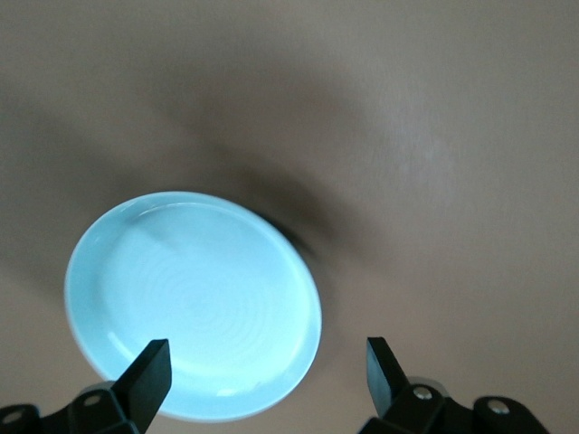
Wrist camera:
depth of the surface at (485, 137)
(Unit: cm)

20.9 cm

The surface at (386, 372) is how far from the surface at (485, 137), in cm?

15.9 cm

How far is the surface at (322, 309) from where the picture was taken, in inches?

9.9 in

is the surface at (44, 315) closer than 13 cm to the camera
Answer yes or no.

no

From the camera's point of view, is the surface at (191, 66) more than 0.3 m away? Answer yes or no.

no

